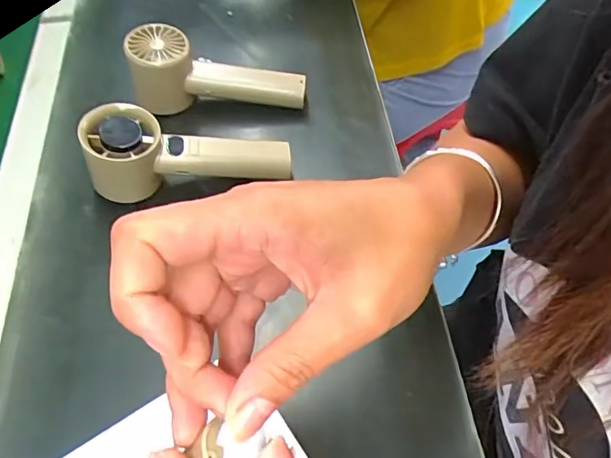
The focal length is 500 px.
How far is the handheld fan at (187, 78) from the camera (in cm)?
45.2
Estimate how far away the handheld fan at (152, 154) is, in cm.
39.6
